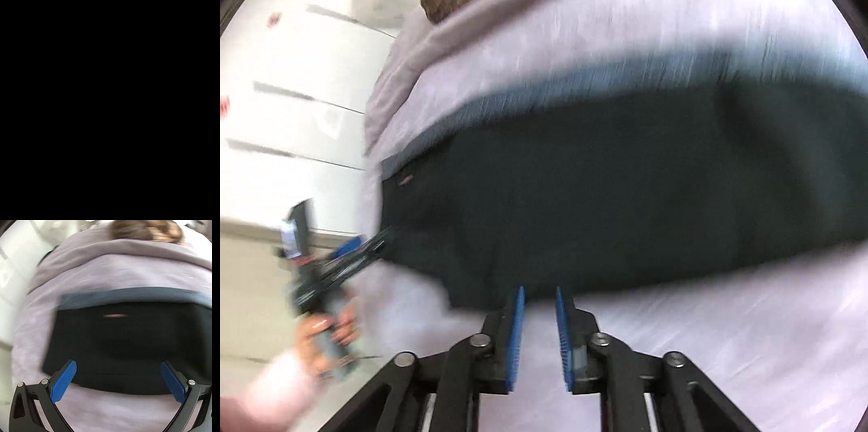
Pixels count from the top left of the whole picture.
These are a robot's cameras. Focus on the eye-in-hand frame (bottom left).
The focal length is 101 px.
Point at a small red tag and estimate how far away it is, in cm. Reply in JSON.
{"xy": [115, 315], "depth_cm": 16.3}
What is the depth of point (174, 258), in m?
0.219
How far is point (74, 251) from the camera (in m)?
0.240
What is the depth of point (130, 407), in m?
0.128
